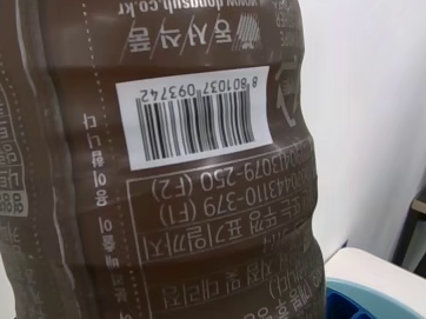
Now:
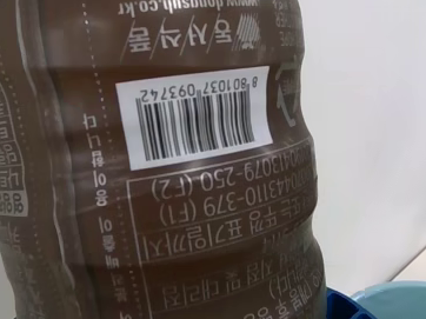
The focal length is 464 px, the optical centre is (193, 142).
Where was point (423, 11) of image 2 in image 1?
[318, 67]
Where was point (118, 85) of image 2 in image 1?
moved
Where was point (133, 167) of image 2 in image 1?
moved
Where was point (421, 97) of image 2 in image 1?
[320, 132]
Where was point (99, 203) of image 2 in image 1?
moved
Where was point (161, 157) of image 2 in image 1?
moved
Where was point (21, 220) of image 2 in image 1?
on the gripper
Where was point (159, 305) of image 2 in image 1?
moved
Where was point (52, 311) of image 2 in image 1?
on the gripper
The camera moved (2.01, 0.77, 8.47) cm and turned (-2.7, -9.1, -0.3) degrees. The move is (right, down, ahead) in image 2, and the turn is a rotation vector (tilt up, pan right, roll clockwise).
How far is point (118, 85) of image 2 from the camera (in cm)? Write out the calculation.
In image 1: it moved, so can't triangulate
Depth by eye ≈ 6.3 cm
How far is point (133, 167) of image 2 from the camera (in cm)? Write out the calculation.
In image 1: it moved, so can't triangulate
Depth by eye ≈ 6.4 cm
